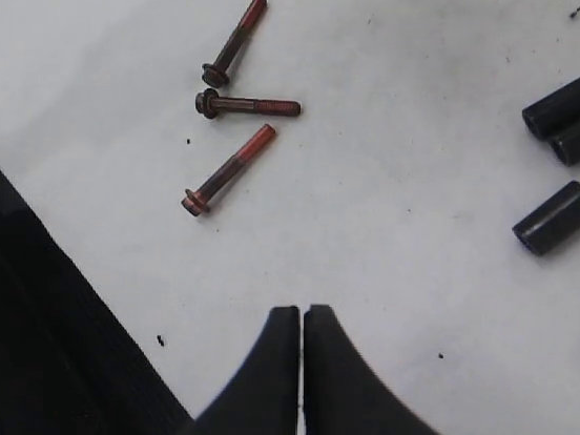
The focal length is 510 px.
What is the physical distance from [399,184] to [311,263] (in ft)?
0.211

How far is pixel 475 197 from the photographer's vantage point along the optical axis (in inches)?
9.96

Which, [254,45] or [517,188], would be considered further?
[254,45]

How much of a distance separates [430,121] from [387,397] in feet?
0.725

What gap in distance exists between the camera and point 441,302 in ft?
0.804

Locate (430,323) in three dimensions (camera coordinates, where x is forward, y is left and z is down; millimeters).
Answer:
(245, -66, 50)

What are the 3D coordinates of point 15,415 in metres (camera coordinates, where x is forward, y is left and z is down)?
(0.341, 0.176, 0.127)

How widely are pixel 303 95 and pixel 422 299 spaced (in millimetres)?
150

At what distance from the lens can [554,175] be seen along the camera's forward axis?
239 millimetres

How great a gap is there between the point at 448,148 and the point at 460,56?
0.056 meters

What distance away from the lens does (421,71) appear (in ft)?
0.949

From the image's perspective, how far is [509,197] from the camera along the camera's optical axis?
0.806 feet

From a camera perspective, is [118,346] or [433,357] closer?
[433,357]

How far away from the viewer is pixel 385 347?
0.251m

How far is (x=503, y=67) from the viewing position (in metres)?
0.267

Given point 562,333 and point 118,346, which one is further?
point 118,346

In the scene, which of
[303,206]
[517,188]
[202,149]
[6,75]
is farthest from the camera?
[6,75]

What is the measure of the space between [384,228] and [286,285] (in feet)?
0.206

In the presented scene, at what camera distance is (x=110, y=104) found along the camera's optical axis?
0.408 m

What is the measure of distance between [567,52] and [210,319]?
0.782 feet

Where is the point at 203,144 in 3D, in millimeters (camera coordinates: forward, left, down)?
(349, 59, -50)

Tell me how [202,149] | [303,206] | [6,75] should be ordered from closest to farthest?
[303,206], [202,149], [6,75]

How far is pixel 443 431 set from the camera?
0.749ft
